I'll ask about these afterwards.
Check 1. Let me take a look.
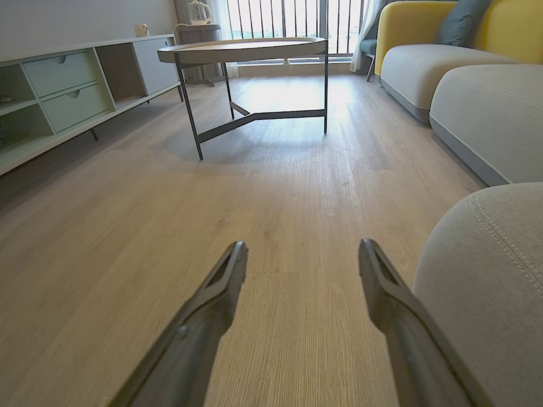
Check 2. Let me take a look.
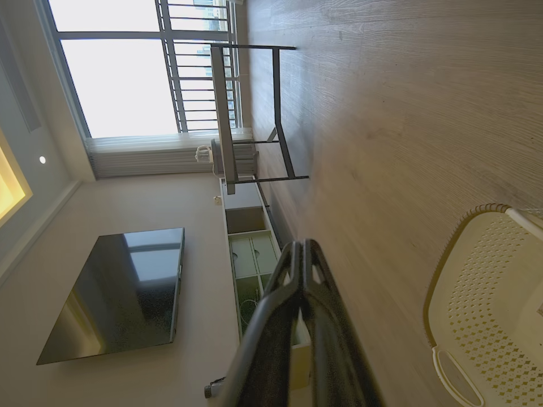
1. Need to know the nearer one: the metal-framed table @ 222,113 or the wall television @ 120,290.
metal-framed table
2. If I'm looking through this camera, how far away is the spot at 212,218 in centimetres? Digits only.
288
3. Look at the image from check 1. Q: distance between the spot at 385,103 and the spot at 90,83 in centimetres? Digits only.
181
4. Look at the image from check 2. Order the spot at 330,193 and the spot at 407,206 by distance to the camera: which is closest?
spot at 407,206
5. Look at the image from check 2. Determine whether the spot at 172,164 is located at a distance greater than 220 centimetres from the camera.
yes
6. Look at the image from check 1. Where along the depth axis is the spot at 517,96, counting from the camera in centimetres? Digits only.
75
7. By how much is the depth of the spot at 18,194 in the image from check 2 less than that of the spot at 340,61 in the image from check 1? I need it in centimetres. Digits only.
52
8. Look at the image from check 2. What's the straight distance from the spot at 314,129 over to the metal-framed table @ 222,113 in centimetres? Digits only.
47
